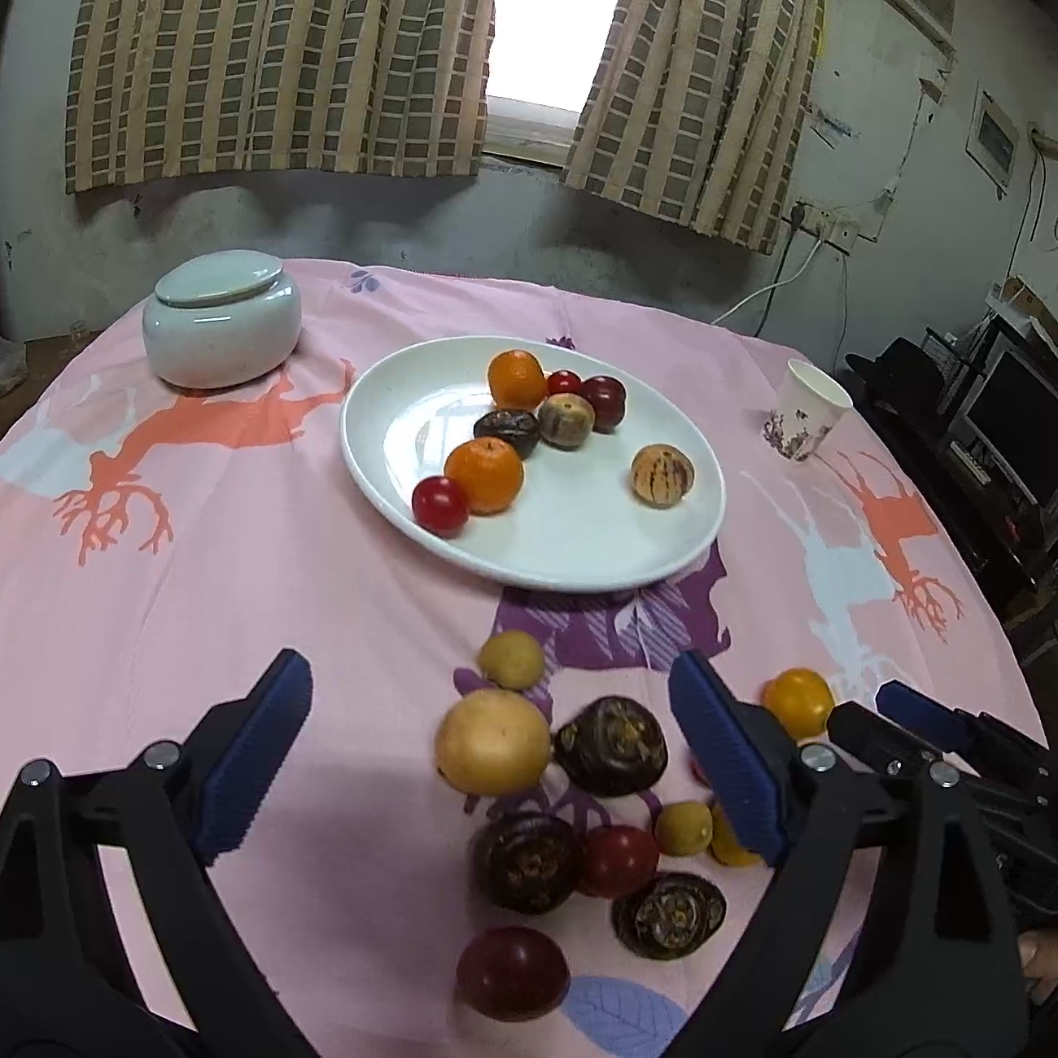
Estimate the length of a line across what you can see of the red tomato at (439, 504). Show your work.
Real size ≈ 3.2 cm
Opposite edges: (414, 489), (466, 521)
Apparent size = √((466 − 414)² + (521 − 489)²) = 61 px
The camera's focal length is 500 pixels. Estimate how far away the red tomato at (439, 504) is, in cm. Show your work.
Depth = focal length × real size ÷ apparent size = 500 × 3.2 ÷ 61 = 26.2 cm
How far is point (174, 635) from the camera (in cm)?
20.1
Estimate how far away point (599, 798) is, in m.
0.188
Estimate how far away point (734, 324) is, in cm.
103.1
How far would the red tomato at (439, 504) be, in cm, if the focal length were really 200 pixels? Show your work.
Depth = focal length × real size ÷ apparent size = 200 × 3.2 ÷ 61 = 10.5 cm
